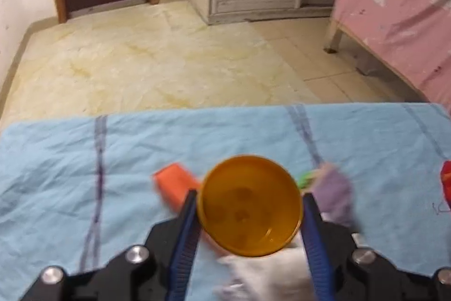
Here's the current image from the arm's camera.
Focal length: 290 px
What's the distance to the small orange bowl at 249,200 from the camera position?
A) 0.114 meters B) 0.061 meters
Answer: A
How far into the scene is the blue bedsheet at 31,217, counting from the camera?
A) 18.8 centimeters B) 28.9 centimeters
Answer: A
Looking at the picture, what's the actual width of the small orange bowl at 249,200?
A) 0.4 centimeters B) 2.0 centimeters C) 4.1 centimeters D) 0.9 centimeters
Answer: C
